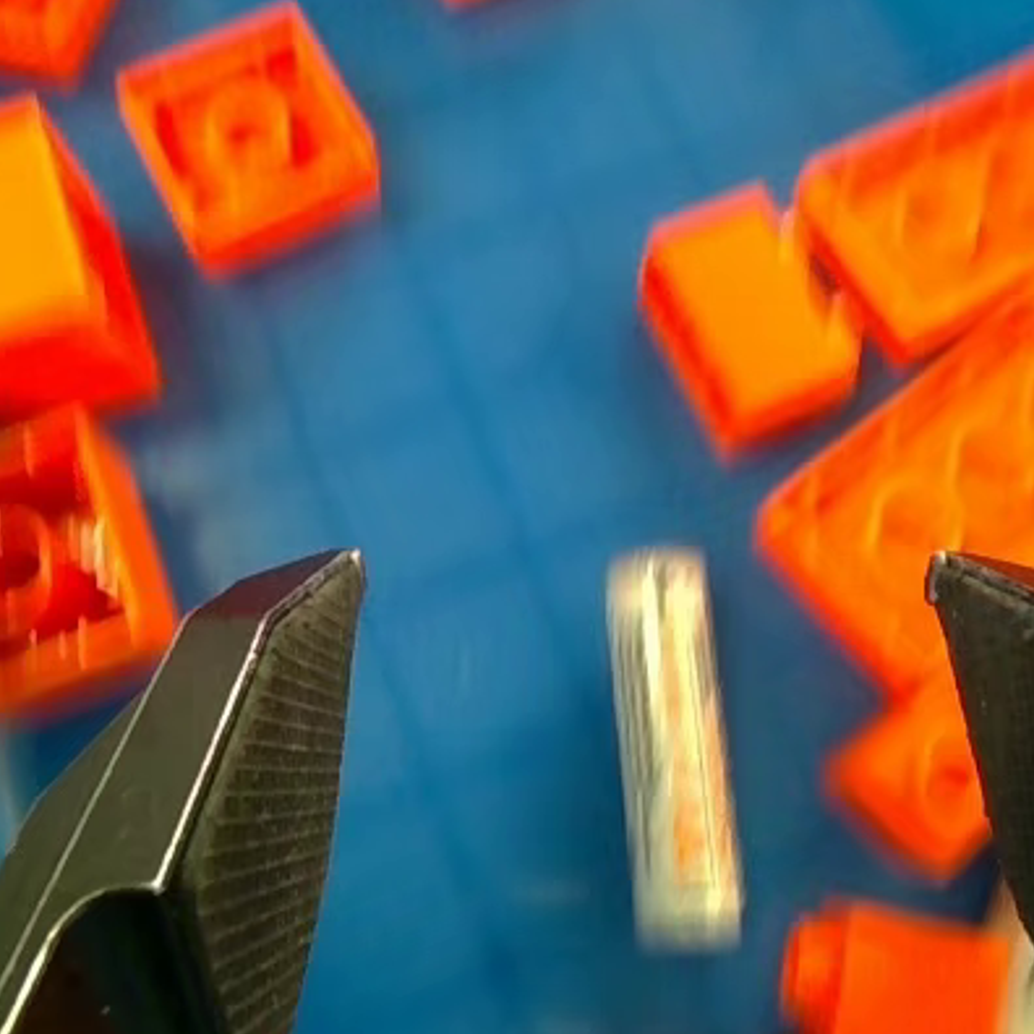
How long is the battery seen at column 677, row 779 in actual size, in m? About 0.055 m.
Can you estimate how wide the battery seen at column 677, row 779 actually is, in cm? About 1.5 cm.
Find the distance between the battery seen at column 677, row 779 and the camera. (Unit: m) About 0.136 m.
